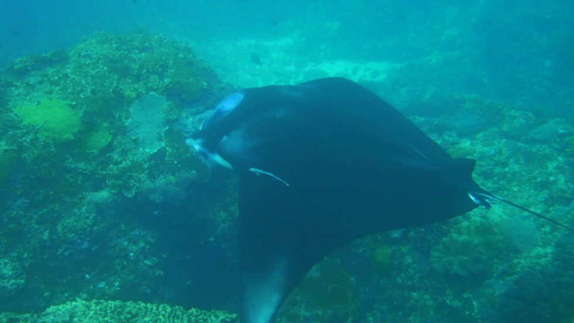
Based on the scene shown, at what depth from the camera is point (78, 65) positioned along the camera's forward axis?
18.7 ft

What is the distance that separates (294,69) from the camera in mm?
21074

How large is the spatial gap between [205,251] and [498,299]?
12.4 ft

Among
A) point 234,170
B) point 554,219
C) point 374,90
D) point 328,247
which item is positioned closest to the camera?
point 328,247

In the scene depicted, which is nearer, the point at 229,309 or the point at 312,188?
the point at 312,188

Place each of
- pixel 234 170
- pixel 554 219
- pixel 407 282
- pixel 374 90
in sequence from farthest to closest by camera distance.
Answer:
pixel 374 90, pixel 554 219, pixel 407 282, pixel 234 170

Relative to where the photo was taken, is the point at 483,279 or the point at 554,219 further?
the point at 554,219

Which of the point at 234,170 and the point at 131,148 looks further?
the point at 131,148

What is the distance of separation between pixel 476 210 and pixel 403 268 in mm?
1734

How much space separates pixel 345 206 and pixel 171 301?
105 inches

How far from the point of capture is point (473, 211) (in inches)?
202

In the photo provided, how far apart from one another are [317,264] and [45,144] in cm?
427

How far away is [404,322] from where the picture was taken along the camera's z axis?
13.9ft

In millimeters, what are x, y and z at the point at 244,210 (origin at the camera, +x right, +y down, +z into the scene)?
(-456, 509, 3263)

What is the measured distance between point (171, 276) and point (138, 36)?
5831 millimetres

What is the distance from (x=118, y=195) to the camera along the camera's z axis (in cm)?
443

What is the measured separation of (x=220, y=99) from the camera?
21.6ft

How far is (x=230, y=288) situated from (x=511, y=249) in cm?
390

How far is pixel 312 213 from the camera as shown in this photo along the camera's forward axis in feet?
10.7

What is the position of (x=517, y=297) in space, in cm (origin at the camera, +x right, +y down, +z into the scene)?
(277, 165, 419)

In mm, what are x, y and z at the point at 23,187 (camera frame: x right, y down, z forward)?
(-3717, 370, 4049)

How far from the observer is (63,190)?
422 cm

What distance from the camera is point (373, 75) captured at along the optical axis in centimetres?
2090
